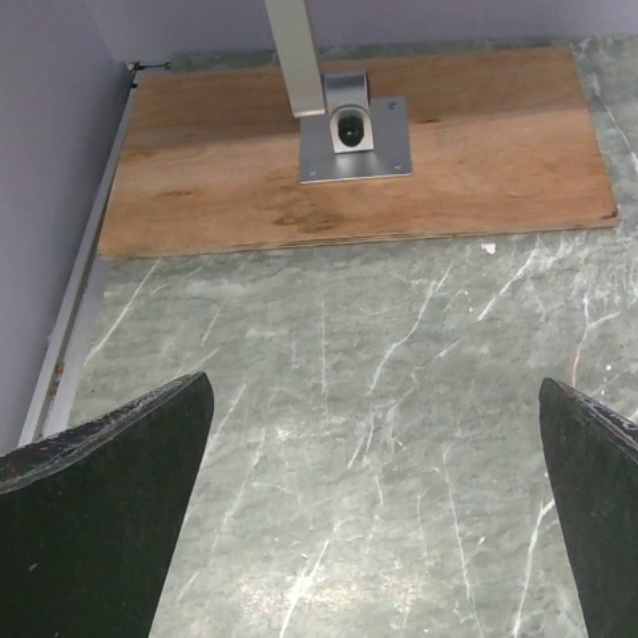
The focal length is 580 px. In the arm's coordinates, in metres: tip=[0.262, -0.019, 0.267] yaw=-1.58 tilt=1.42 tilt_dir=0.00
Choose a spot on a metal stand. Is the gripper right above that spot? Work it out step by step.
Metal stand: at (352, 125)
Where the gripper would land: (399, 551)
Gap right in the picture ≈ -0.040 m
Gap up in the picture ≈ 0.325 m
Picture right, in the arm's axes = (cos(yaw), sin(yaw)) = (cos(-1.58), sin(-1.58)) = (-0.009, -1.000)
Picture up, in the arm's axes = (-sin(yaw), cos(yaw)) = (1.000, -0.009)
Move = gap right × picture right + gap up × picture up = -0.040 × (-0.009, -1.000) + 0.325 × (1.000, -0.009) = (0.325, 0.037) m
New position = tip + move = (0.262, -0.019) + (0.325, 0.037) = (0.587, 0.018) m
Distance to move = √(0.325² + 0.037²) = 0.327 m
Lined up (within 0.02 m)? 0.327 ≥ 0.02, so no
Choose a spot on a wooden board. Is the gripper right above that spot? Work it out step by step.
Wooden board: at (212, 196)
Where the gripper would land: (399, 551)
Gap right in the picture ≈ -0.168 m
Gap up in the picture ≈ 0.290 m
Picture right, in the arm's axes = (cos(yaw), sin(yaw)) = (cos(-1.58), sin(-1.58)) = (-0.009, -1.000)
Picture up, in the arm's axes = (-sin(yaw), cos(yaw)) = (1.000, -0.009)
Move = gap right × picture right + gap up × picture up = -0.168 × (-0.009, -1.000) + 0.290 × (1.000, -0.009) = (0.292, 0.165) m
New position = tip + move = (0.262, -0.019) + (0.292, 0.165) = (0.554, 0.146) m
Distance to move = √(0.292² + 0.165²) = 0.335 m
Lined up (within 0.02 m)? 0.335 ≥ 0.02, so no
